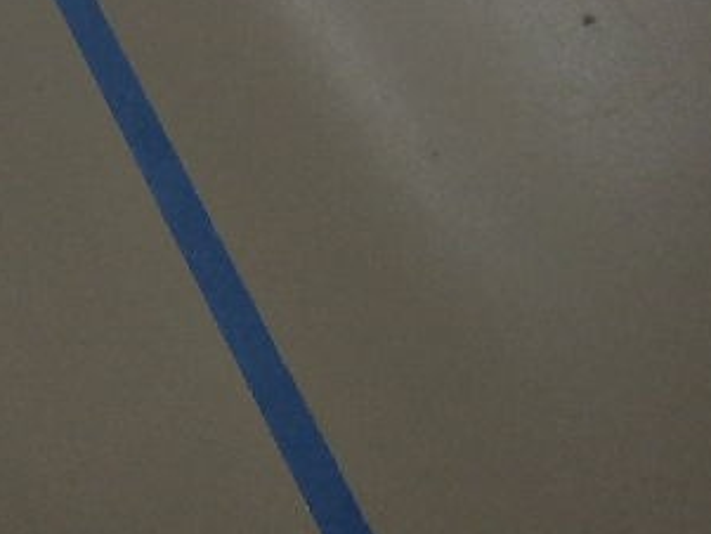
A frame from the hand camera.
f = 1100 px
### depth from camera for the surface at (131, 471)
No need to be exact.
approximately 25 centimeters

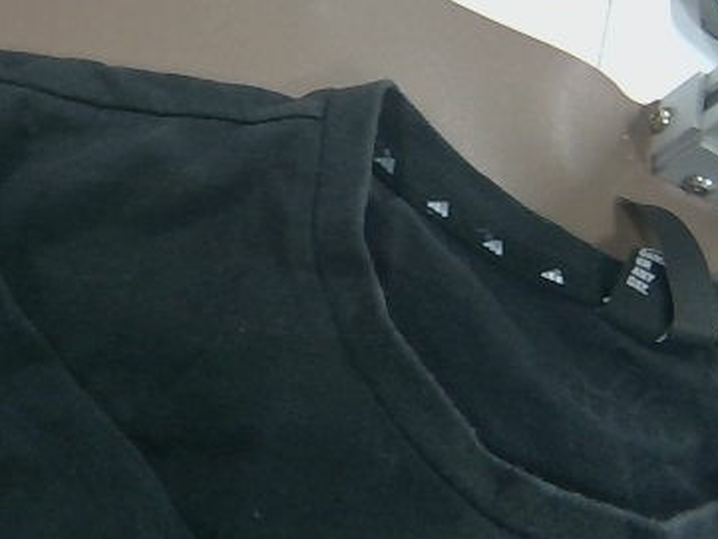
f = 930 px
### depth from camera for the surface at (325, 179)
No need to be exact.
approximately 26 centimeters

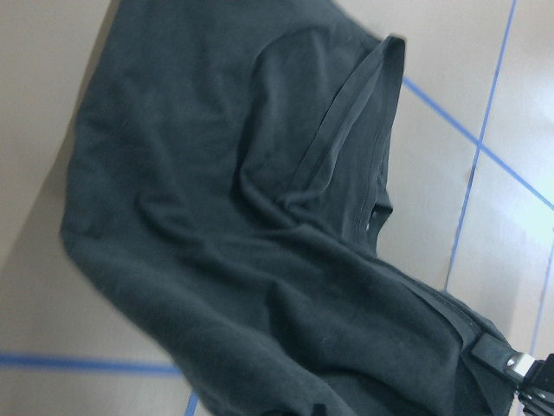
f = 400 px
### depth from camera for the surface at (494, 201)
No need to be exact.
approximately 71 centimeters

